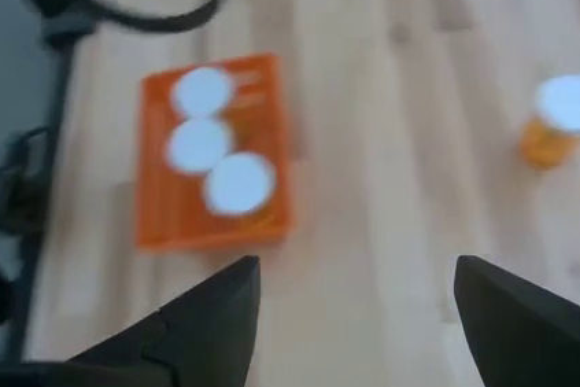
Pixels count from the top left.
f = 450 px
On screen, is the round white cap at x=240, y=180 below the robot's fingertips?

no

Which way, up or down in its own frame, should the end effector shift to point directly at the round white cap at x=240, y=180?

down

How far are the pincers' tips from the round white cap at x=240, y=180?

20.5 centimetres

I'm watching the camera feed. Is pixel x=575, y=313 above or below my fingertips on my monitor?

below

